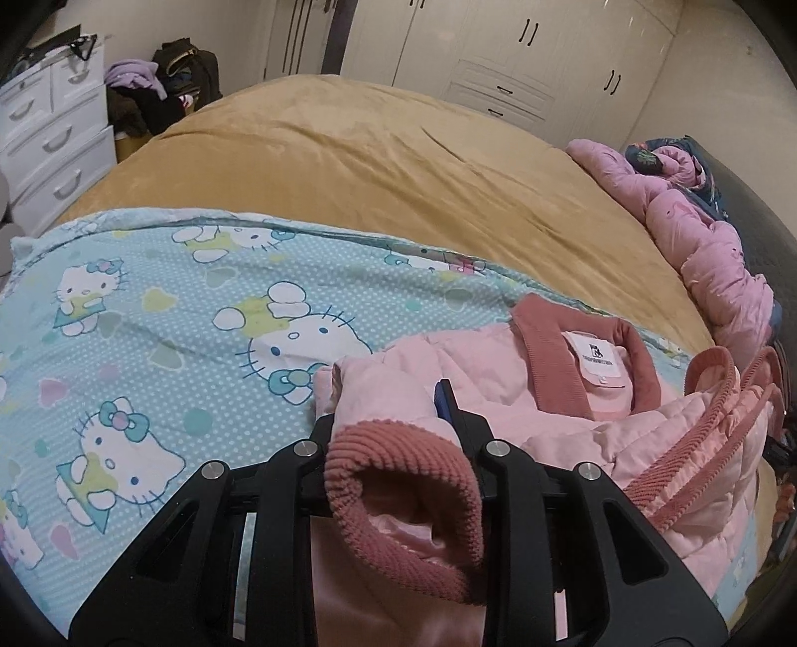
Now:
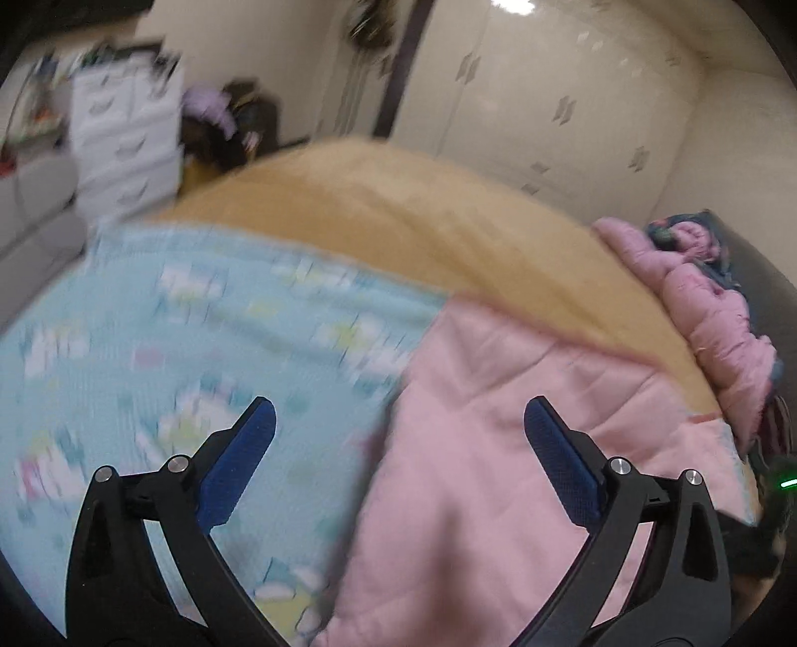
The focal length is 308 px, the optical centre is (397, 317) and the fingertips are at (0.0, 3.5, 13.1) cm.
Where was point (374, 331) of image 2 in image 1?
[291, 305]
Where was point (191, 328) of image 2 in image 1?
[86, 341]
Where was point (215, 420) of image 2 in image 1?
[117, 458]
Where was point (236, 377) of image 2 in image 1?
[131, 397]
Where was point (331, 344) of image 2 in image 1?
[234, 331]
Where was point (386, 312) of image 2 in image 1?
[309, 274]
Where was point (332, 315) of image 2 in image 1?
[239, 289]
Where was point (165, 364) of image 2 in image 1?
[68, 394]
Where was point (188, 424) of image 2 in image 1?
[96, 467]
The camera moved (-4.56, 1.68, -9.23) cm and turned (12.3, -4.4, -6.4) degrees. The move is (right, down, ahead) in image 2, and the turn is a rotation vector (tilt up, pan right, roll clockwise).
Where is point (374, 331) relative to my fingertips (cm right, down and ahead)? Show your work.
Same point in image 1: (291, 305)
Lens distortion: small
With the camera's turn undone = (291, 305) rotated by (-12.3, 4.4, 6.4) degrees = (314, 361)
Parallax in x = 314 - 374 = -60 px
Pixels from centre = 314 - 397 = -83 px
Depth = (focal length * move right - pixels from centre * move ahead) / parallax = (308 * (-4.56) - (-83) * (-9.23)) / (-60) = (-1404.48 - 766.09) / (-60) = -2170.57 / (-60) = 36.2 cm
Right of the camera = (x - centre x) * depth / focal length = (374 - 397) * 36.2 / 308 = -2.7 cm
Down from the camera = (y - centre y) * depth / focal length = (331 - 317) * 36.2 / 308 = 1.6 cm
From the fingertips = (right, down, depth) - fingertips = (-2.7, 1.6, 36.2) - (0.0, 3.5, 13.1) = (-2.7, -1.9, 23.1) cm
If I closed now, would that point be between the fingertips? no
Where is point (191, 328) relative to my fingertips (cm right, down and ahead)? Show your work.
Same point in image 1: (86, 341)
Lens distortion: too large to triangulate
Estimated depth: about 26.8 cm
Right of the camera: about -21.6 cm
Down from the camera: about 1.1 cm
From the fingertips = (right, down, depth) - fingertips = (-21.6, 1.1, 26.8) - (0.0, 3.5, 13.1) = (-21.6, -2.4, 13.7) cm
If I closed now, would that point be between the fingertips? no
